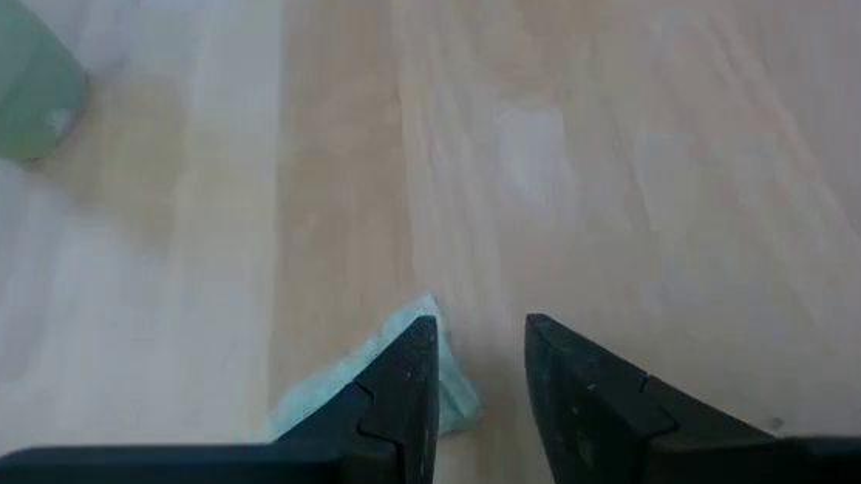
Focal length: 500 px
tool tip to the green mug along axis (cm) ... 12
Tool tip up/down in camera frame to the green mug ... up
the green mug side relative to gripper (left/right) ... left
